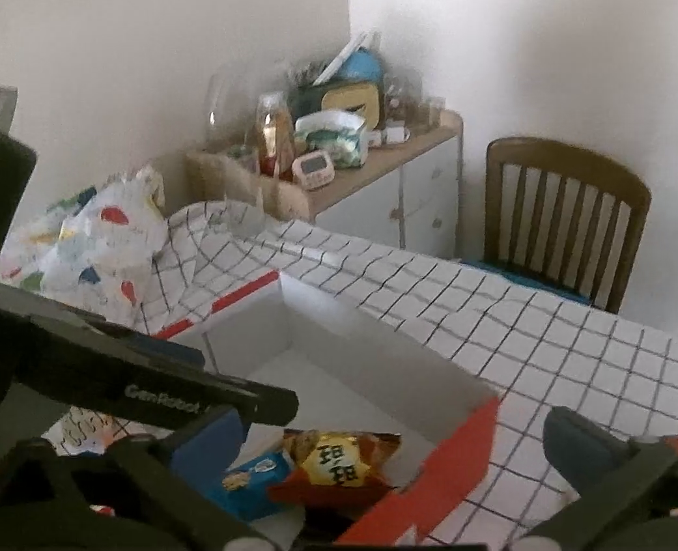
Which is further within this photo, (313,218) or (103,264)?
(313,218)

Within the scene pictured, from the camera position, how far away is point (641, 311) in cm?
109.3

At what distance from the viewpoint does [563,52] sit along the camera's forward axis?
0.936 meters

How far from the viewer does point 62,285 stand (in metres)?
0.543

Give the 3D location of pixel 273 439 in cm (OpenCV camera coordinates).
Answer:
(-6.4, 15.3, 43.8)

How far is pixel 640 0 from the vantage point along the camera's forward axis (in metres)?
0.761

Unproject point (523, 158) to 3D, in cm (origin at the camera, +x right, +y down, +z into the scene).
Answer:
(44.2, -28.8, 109.1)

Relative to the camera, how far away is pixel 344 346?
464 millimetres

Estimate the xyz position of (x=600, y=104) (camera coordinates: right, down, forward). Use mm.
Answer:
(582, -400, 940)

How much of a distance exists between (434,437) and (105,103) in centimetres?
79.6

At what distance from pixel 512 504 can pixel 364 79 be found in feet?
3.280

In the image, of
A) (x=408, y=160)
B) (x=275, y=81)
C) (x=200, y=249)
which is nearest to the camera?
(x=200, y=249)

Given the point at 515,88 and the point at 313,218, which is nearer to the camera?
the point at 313,218

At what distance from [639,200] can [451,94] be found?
551 millimetres

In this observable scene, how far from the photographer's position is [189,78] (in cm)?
91.9

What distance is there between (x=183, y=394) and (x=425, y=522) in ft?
0.844

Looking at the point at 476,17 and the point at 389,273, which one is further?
the point at 476,17

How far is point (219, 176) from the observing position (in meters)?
0.888

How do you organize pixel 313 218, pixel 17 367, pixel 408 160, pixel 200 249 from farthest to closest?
pixel 408 160, pixel 313 218, pixel 200 249, pixel 17 367

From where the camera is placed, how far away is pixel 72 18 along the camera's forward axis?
26.52 inches

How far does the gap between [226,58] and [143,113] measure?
9.18 inches

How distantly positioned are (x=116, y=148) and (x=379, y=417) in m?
0.716

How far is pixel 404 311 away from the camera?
58.9cm
